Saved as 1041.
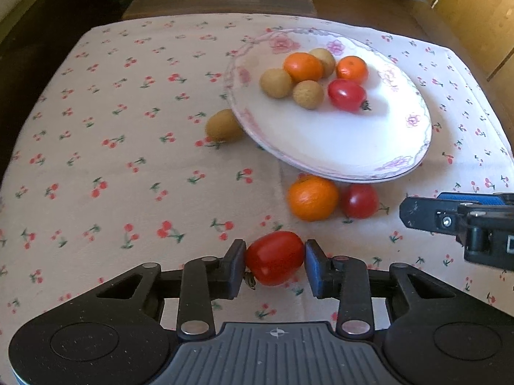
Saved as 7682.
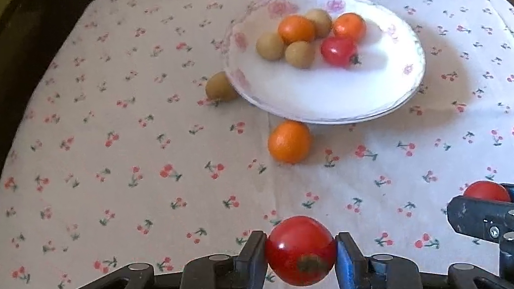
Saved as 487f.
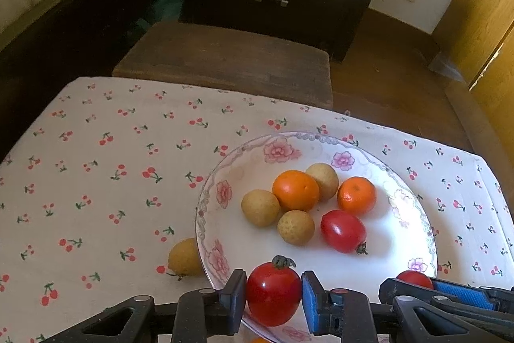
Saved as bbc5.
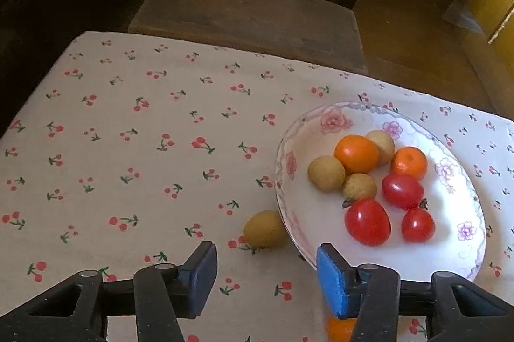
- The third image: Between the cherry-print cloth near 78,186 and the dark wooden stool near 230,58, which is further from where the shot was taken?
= dark wooden stool
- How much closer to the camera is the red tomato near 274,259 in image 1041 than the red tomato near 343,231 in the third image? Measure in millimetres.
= 77
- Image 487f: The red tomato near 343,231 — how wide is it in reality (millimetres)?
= 36
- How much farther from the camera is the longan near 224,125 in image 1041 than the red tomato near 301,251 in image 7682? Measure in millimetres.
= 58
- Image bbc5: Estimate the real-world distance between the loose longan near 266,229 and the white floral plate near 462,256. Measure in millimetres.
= 159
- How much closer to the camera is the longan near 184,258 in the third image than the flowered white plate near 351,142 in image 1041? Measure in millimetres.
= 42
